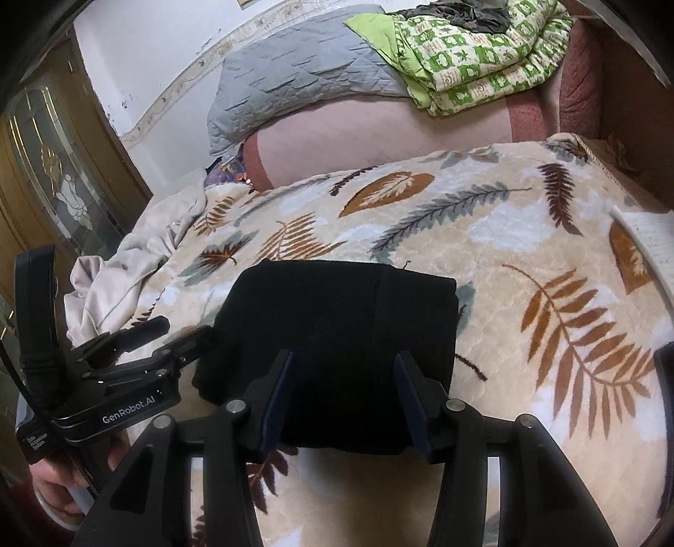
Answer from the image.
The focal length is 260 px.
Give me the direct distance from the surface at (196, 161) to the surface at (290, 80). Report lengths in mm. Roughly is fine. Around 811 mm
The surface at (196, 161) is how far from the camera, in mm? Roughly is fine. Around 994 mm
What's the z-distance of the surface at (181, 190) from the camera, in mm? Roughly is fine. Around 764 mm
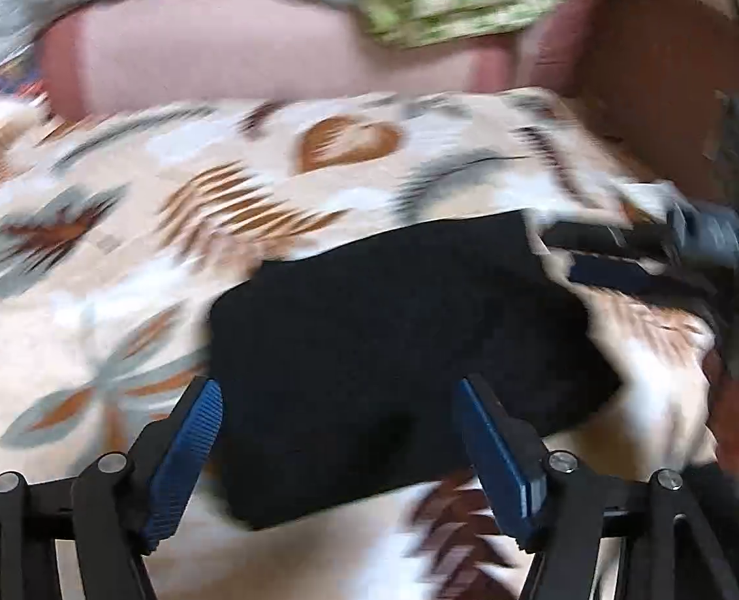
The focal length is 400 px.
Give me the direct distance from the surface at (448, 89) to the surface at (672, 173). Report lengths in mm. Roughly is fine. Around 417 mm
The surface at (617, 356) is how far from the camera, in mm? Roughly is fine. Around 277 mm
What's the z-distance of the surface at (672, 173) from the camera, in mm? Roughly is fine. Around 508 mm
